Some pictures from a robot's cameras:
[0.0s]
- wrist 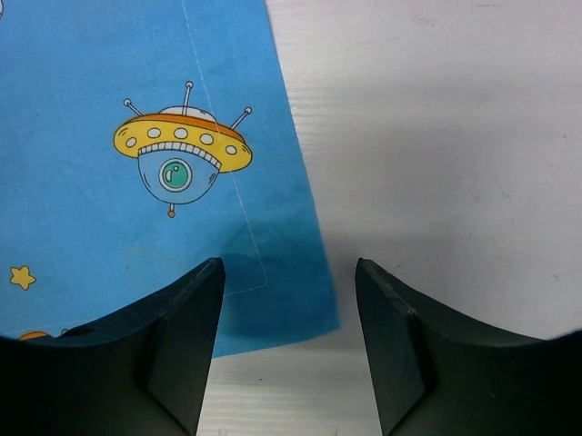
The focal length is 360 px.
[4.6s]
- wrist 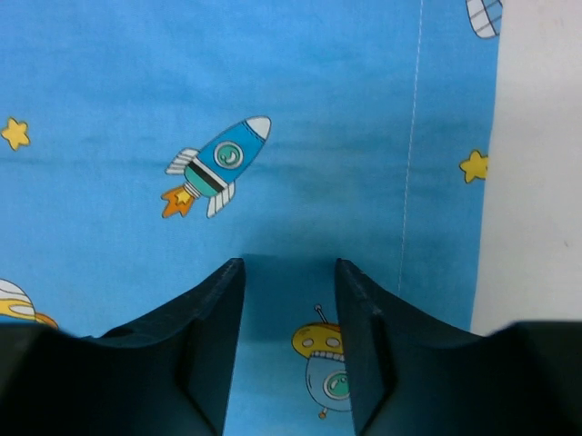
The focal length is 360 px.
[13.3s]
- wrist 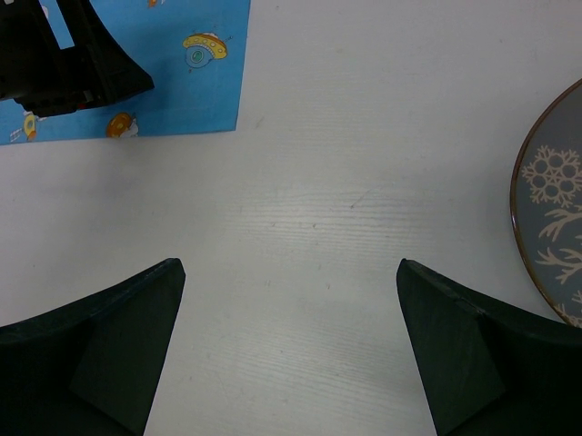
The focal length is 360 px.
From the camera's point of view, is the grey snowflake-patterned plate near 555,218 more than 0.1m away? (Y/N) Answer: Y
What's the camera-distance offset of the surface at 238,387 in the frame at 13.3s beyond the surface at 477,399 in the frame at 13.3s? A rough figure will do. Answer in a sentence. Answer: Relative to the camera, the surface at 238,387 in the frame at 13.3s is deeper than the surface at 477,399 in the frame at 13.3s by 0.22m.
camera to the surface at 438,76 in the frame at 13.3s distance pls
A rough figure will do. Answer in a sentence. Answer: The surface at 438,76 in the frame at 13.3s appears at a camera distance of 0.28m.
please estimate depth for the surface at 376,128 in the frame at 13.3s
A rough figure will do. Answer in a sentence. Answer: The depth of the surface at 376,128 in the frame at 13.3s is 0.29m.
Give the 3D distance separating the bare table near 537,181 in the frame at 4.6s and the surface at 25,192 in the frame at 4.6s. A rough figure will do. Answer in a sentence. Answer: Taking depth into account, the bare table near 537,181 in the frame at 4.6s and the surface at 25,192 in the frame at 4.6s are 0.22m apart.
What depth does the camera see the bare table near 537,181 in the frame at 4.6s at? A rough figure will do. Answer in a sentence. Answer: The estimated depth of the bare table near 537,181 in the frame at 4.6s from the camera is 0.14m.
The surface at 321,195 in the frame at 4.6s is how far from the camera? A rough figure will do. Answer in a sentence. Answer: The surface at 321,195 in the frame at 4.6s appears at a camera distance of 0.15m.
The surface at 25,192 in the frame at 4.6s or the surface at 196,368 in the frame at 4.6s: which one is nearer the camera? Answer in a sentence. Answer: Of the surface at 25,192 in the frame at 4.6s and the surface at 196,368 in the frame at 4.6s, the shallower in depth is the surface at 196,368 in the frame at 4.6s.
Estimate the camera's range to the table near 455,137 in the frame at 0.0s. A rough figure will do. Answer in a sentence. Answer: Looking through the camera, the table near 455,137 in the frame at 0.0s is about 0.14m away.
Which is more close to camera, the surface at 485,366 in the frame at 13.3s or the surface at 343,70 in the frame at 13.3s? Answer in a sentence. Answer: Comparing the surface at 485,366 in the frame at 13.3s and the surface at 343,70 in the frame at 13.3s, the smaller distance from the camera belongs to the surface at 485,366 in the frame at 13.3s.
